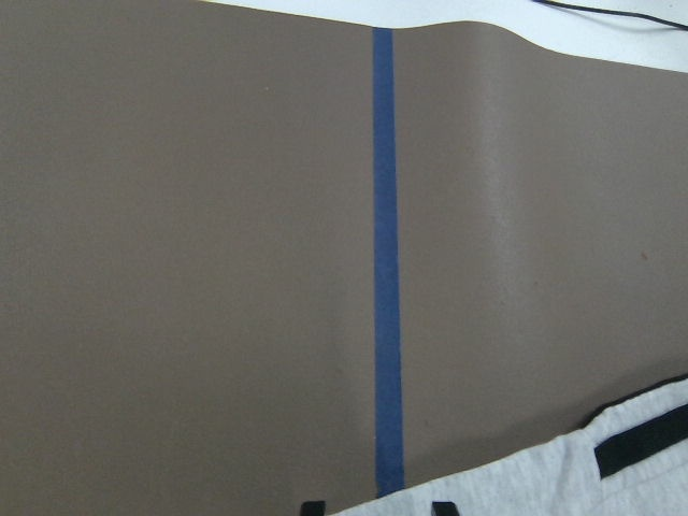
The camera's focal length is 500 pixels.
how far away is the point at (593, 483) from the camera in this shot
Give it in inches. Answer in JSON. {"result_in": 7.1}
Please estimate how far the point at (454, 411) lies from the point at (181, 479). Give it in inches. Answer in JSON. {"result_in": 3.9}
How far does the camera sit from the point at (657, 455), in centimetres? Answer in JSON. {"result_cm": 19.2}
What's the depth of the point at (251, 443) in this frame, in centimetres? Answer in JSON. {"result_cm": 17.3}
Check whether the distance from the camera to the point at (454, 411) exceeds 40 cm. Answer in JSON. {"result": false}
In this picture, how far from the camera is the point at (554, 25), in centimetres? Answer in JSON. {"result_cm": 43.6}
